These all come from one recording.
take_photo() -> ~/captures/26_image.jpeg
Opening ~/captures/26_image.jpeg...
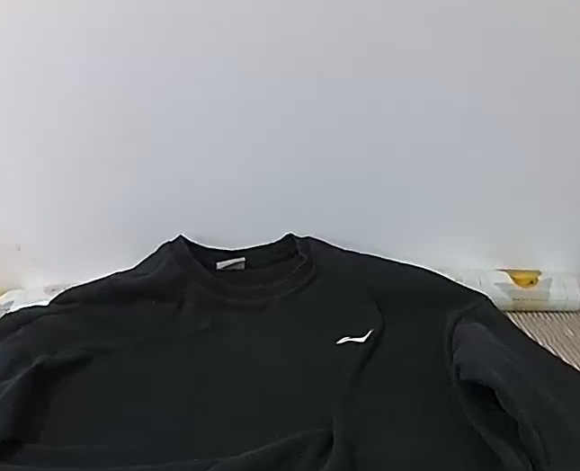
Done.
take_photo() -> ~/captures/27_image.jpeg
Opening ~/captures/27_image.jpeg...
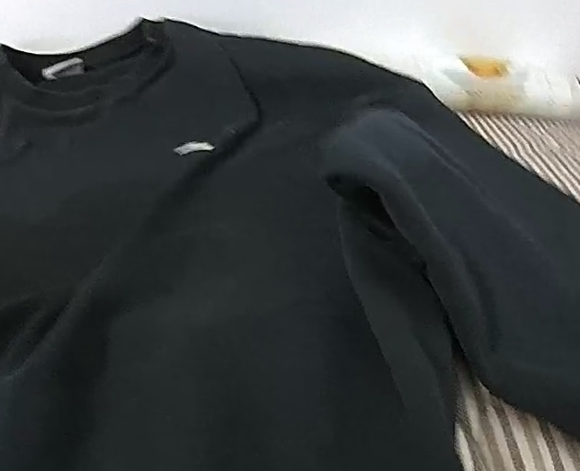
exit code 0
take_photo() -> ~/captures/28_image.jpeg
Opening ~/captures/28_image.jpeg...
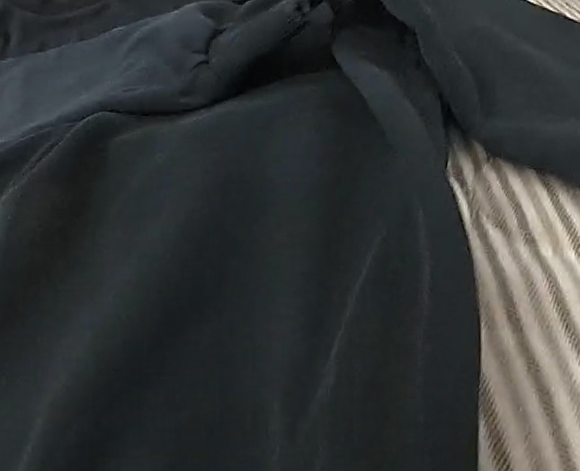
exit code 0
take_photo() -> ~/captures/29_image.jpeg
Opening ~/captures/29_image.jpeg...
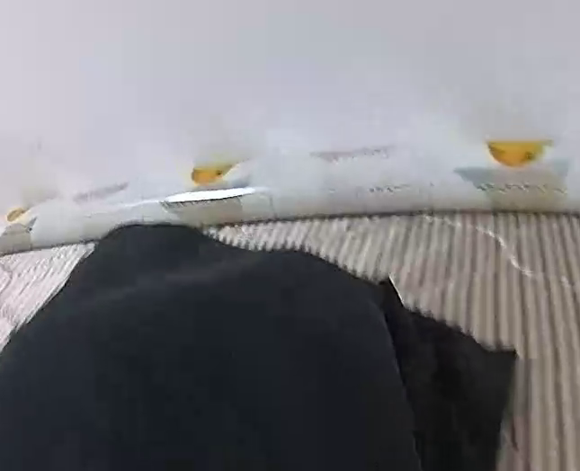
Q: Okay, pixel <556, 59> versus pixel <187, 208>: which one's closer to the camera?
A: Pixel <556, 59>
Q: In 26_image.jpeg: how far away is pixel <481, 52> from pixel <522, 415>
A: 51.6 cm
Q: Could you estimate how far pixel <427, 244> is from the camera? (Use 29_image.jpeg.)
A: 37.0 cm
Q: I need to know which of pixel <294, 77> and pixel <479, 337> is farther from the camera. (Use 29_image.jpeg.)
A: Pixel <294, 77>
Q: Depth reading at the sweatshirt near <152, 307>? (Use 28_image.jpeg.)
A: 16.2 cm
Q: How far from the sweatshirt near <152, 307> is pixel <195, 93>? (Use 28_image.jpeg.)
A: 13.5 cm
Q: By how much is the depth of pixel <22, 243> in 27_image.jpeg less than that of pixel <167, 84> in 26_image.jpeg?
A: 44.3 cm
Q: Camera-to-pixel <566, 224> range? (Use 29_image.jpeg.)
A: 36.2 cm
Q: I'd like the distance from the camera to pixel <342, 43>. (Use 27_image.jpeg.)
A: 53.1 cm
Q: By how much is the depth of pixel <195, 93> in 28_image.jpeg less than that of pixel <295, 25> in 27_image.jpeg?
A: 26.2 cm
